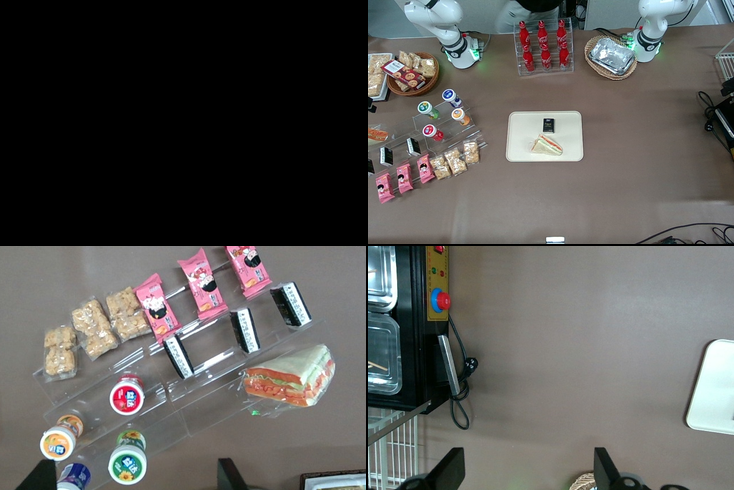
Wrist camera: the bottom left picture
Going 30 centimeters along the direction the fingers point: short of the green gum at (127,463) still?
no

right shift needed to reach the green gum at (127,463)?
no

